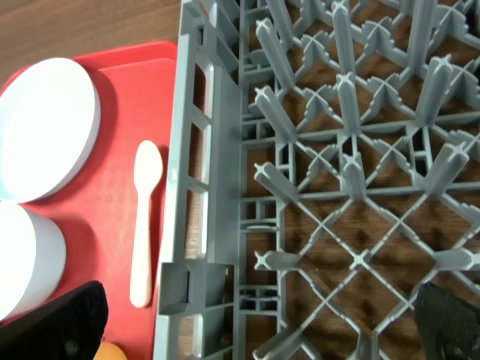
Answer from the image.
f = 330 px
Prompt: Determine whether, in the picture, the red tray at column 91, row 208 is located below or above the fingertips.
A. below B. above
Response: B

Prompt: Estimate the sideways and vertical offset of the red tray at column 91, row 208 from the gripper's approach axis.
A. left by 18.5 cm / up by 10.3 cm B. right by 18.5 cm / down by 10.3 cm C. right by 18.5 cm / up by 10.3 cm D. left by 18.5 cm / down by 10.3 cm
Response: D

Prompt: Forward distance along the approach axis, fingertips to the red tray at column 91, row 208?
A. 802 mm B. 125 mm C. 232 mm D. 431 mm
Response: C

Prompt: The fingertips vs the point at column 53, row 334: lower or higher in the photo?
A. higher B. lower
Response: A

